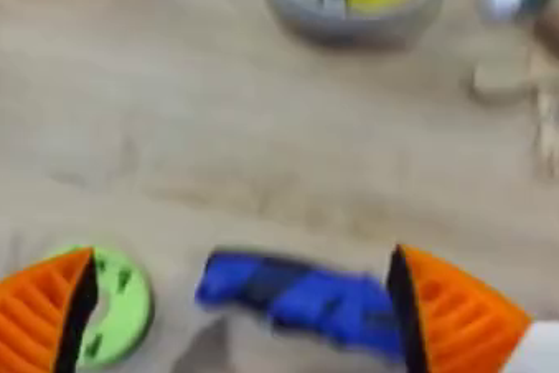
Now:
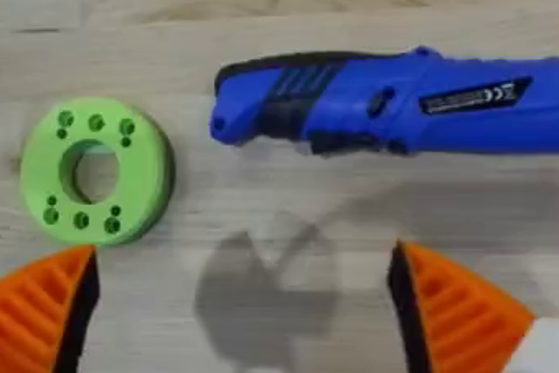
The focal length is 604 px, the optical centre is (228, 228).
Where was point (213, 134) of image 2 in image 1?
[197, 297]
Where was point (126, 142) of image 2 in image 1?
[121, 287]
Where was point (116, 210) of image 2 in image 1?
[99, 337]
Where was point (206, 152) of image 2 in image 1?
[183, 313]
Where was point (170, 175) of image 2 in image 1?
[149, 324]
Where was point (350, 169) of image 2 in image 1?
[295, 353]
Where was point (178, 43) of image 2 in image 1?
[181, 220]
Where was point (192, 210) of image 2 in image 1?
[159, 357]
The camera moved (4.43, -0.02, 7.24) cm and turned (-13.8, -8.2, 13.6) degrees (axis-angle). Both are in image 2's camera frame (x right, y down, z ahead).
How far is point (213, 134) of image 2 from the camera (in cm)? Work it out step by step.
In image 1: (197, 297)
Lens distortion: small
Corrected for the turn = (197, 297) rotated by (13.8, 8.2, -13.6) degrees = (283, 147)
Shift in x = 283 - 213 = 70 px
Pixels from centre = 283 - 228 = 55 px
Depth = (focal length * move right - pixels from centre * move ahead) / shift = (604 * 4.43 - 55 * 7.24) / 70 = (2675.72 - 398.2) / 70 = 2277.52 / 70 = 32.5 cm
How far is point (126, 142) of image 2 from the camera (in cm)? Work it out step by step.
In image 1: (121, 287)
Lens distortion: small
Corrected for the turn = (121, 287) rotated by (13.8, 8.2, -13.6) degrees = (207, 155)
Shift in x = 207 - 126 = 81 px
Pixels from centre = 207 - 228 = -21 px
Depth = (focal length * move right - pixels from centre * move ahead) / shift = (604 * 4.43 - (-21) * 7.24) / 81 = (2675.72 - (-152.04)) / 81 = 2827.76 / 81 = 34.9 cm
